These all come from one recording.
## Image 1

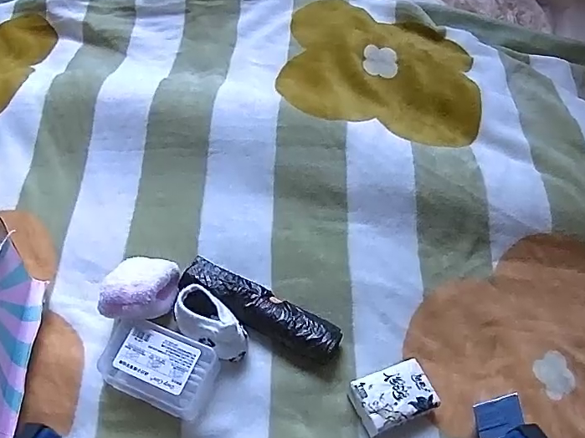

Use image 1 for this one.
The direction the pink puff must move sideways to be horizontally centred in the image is right.
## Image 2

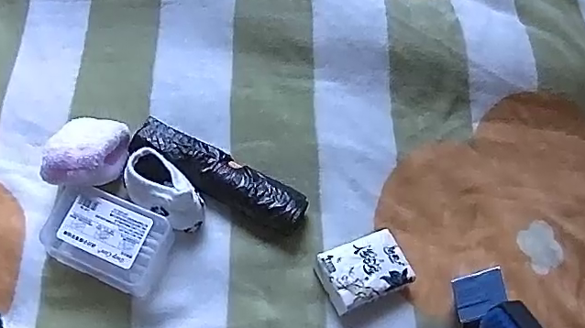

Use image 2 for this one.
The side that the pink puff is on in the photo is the left.
